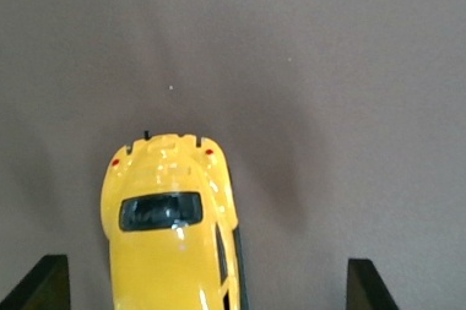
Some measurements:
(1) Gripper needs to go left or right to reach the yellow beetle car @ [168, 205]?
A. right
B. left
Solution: B.
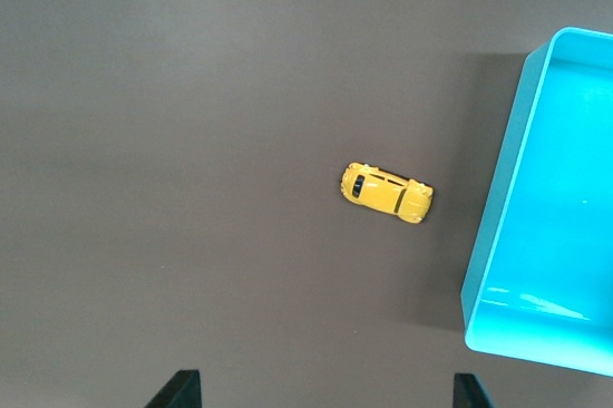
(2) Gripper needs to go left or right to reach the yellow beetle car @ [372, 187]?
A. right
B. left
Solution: A.
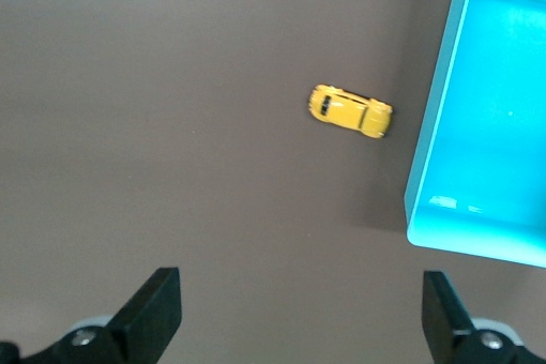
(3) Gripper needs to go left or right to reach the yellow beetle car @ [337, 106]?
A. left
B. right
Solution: B.
